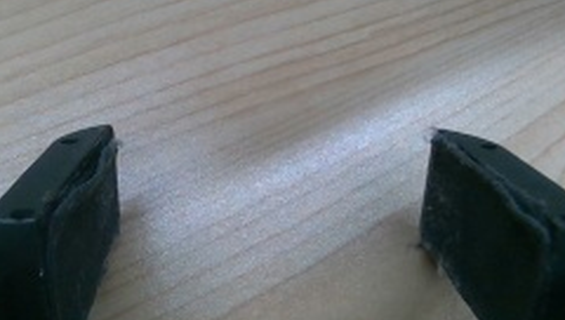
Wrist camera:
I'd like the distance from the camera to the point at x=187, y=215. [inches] 4.2 inches
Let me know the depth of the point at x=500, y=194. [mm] 75 millimetres
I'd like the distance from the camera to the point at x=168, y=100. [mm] 118 millimetres
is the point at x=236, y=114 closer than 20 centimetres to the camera yes
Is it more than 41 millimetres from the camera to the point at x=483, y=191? yes
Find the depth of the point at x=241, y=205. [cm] 10.8 centimetres
